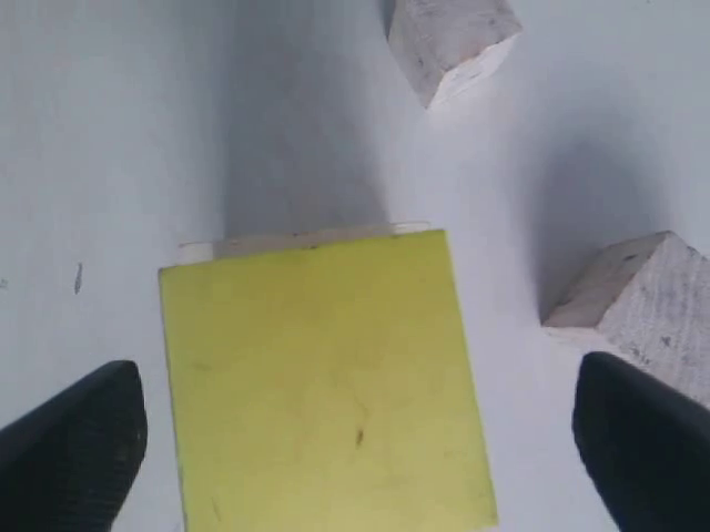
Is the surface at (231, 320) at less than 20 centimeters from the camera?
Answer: yes
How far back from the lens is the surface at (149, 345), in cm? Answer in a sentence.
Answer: Seen from the camera, the surface at (149, 345) lies at a depth of 25 centimeters.
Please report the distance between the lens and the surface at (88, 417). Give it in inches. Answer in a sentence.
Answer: From the lens, the surface at (88, 417) is about 4 inches away.
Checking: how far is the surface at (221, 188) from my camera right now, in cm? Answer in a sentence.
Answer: The surface at (221, 188) appears at a camera distance of 26 centimeters.
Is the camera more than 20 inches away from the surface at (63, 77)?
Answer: no
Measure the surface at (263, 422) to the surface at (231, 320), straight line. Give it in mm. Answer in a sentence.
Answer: The surface at (231, 320) lies at a distance from the surface at (263, 422) of about 22 millimeters.
